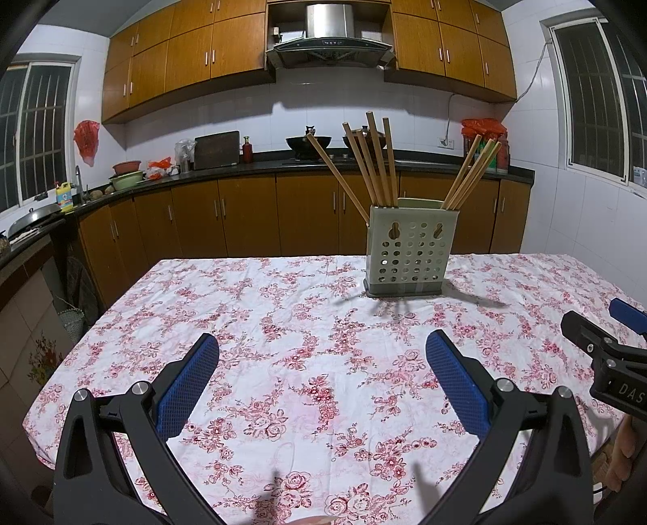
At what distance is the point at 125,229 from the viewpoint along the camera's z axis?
135.5 cm

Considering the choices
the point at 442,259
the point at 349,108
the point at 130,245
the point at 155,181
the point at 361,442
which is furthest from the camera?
the point at 349,108

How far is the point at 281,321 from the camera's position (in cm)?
32.9

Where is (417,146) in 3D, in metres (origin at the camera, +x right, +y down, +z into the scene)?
(0.790, -0.973, 1.829)

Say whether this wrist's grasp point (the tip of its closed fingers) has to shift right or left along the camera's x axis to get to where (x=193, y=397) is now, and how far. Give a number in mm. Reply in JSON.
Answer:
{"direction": "left", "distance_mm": 51}

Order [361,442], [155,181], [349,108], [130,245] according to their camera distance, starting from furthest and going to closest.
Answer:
[349,108] > [155,181] > [130,245] > [361,442]

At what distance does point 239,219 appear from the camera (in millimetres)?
1518

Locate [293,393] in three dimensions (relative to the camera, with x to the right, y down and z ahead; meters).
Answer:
(-0.029, 0.130, 0.223)

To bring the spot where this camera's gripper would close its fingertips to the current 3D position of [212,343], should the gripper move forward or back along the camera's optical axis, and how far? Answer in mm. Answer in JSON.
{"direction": "back", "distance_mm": 27}

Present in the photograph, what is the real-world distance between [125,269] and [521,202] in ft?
9.807

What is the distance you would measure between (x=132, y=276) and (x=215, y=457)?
1.839 meters

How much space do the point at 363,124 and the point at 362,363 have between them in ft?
6.436

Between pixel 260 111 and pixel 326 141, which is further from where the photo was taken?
pixel 260 111

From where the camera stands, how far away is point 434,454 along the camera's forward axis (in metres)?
0.149

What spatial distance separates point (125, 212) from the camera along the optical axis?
53.24 inches

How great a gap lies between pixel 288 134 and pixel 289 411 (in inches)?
78.53

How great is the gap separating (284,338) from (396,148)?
1.970 meters

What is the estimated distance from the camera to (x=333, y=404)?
211mm

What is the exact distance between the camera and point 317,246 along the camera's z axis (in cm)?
160.5

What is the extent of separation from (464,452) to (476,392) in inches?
6.42

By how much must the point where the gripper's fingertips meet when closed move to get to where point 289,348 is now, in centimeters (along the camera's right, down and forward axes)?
(-3.9, 6.8, 15.3)

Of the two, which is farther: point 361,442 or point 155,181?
point 155,181

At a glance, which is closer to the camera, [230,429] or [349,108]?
[230,429]

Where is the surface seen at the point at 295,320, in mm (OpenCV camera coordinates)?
(-37, 79, 333)

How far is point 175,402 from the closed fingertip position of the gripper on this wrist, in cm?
8.4

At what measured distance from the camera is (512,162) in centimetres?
157.7

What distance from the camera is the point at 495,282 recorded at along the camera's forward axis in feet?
1.323
